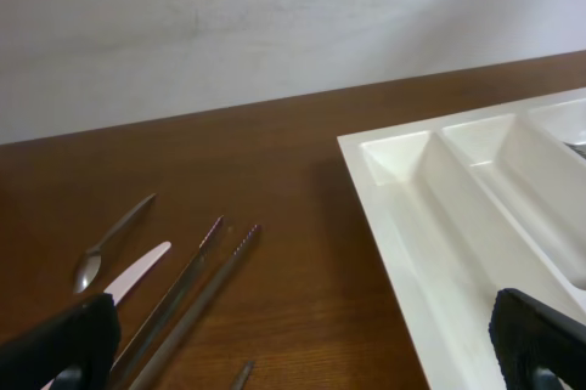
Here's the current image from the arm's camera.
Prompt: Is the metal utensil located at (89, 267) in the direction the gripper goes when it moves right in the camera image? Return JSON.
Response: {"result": "no"}

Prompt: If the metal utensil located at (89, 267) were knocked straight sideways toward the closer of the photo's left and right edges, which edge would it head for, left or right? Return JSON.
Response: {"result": "left"}

